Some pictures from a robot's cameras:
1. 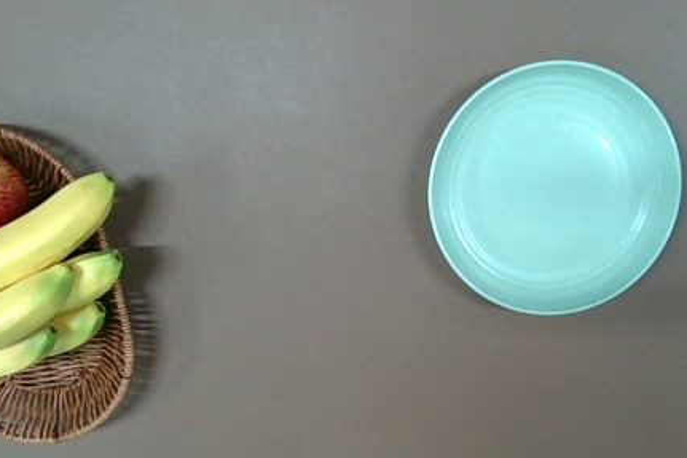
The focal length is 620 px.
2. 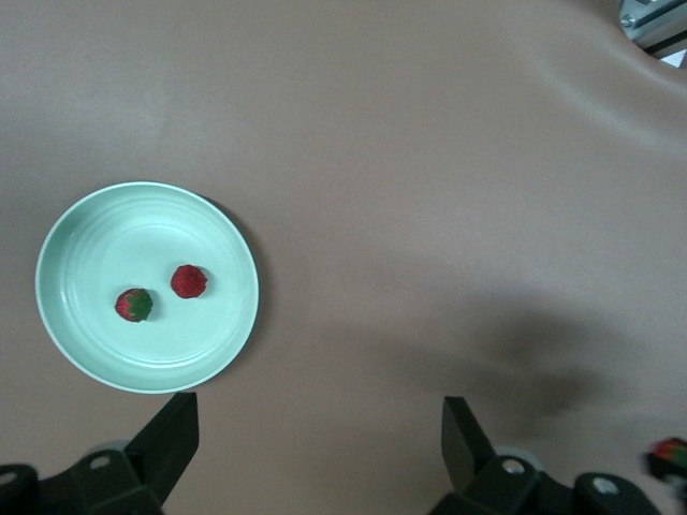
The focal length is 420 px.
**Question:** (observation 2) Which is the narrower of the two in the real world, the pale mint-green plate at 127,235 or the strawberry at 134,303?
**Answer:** The strawberry.

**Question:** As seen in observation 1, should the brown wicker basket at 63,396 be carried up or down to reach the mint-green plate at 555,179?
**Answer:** Up.

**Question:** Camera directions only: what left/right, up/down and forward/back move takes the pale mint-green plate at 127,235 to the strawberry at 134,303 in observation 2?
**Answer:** 0.016 m right, 0.062 m down, 0.017 m back.

